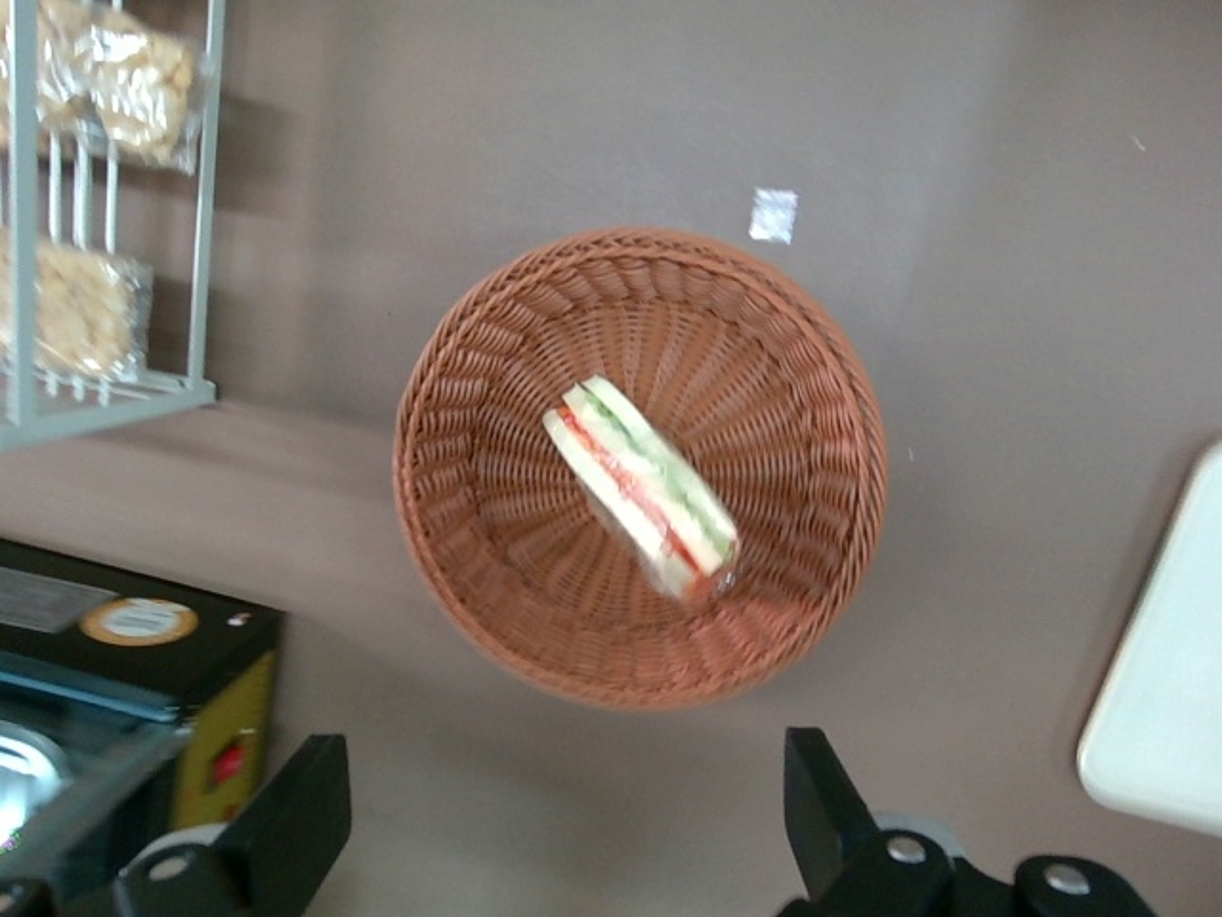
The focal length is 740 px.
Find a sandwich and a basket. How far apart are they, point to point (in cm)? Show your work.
Sandwich: pixel (646, 490), depth ≈ 40.4 cm
Basket: pixel (468, 572), depth ≈ 48.4 cm
Offset in the image plane ≈ 12.6 cm
Depth offset = 48.4 − 40.4 = 8.0 cm
Straight-line distance = √(offset in the image plane² + depth offset²) = √(12.6² + 8.0²) = 14.9 cm
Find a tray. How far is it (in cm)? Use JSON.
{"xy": [1165, 709], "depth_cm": 50.0}
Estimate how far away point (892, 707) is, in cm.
51.7
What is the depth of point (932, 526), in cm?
48.9
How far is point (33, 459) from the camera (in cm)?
52.5
